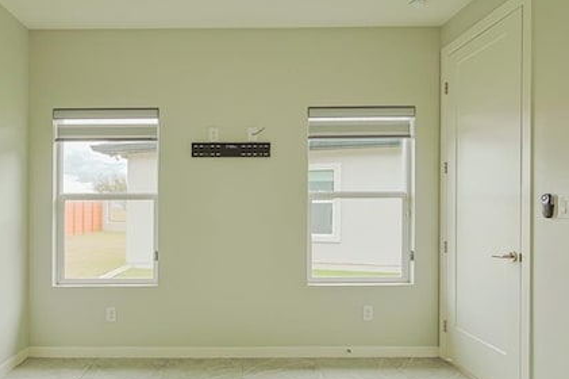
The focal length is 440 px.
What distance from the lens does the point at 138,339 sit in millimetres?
3478

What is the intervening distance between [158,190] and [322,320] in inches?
67.4

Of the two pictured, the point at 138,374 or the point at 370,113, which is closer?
the point at 138,374

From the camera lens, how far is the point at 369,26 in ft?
12.0

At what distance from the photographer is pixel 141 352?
3.46 meters

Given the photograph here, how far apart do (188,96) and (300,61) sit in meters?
0.97

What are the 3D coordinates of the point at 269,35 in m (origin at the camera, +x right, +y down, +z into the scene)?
(-0.13, -1.26, 3.62)

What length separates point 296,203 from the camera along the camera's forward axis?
11.9 feet

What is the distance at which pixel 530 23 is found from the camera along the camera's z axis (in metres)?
2.70

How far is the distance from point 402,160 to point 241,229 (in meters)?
1.48

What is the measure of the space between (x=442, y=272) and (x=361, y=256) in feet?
2.09

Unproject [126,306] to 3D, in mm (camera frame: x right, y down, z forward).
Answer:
(-1302, 961, 3475)

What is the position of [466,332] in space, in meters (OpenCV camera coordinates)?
(1.31, 1.04, 3.37)

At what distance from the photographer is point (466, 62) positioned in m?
3.37

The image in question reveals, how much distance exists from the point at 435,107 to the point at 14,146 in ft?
11.0

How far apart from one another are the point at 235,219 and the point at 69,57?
192 cm

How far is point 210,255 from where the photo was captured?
11.7ft

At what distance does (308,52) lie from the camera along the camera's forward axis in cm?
365

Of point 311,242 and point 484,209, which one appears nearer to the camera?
point 484,209

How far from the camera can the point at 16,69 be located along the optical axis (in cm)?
319
